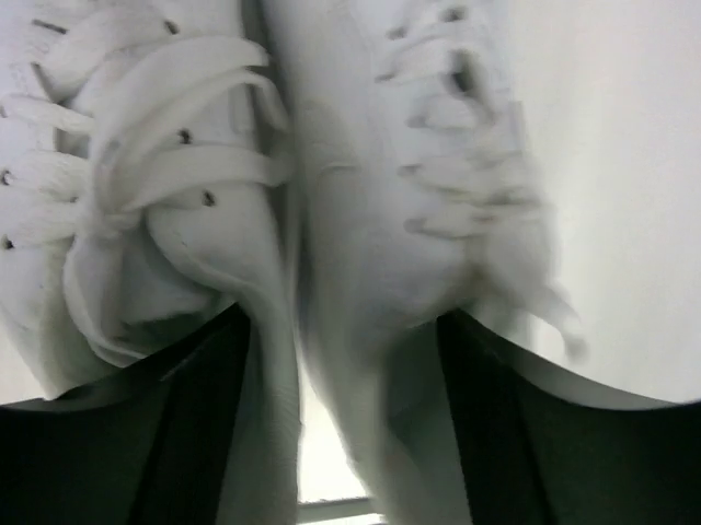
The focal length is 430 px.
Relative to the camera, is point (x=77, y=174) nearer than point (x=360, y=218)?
Yep
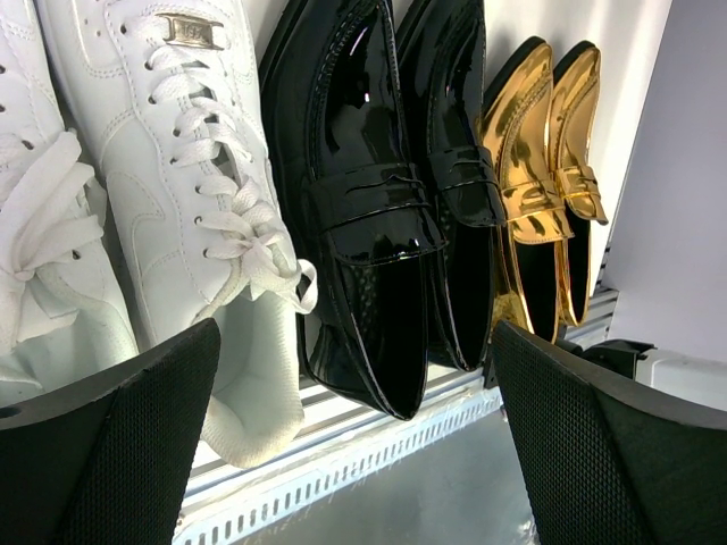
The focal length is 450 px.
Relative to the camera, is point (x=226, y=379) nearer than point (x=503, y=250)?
Yep
